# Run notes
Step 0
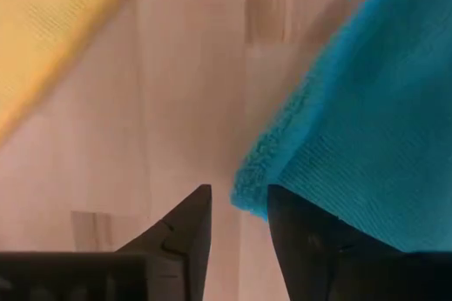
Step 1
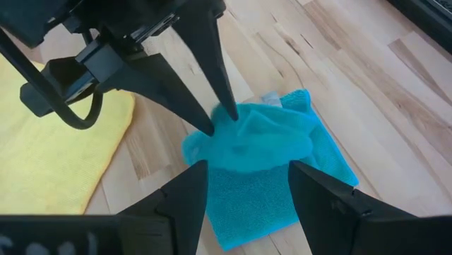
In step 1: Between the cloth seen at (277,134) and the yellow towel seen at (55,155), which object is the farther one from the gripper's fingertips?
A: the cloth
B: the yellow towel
B: the yellow towel
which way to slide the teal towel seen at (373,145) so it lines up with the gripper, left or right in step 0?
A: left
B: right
A: left
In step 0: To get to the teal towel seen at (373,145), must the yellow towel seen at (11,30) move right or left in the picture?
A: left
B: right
B: right
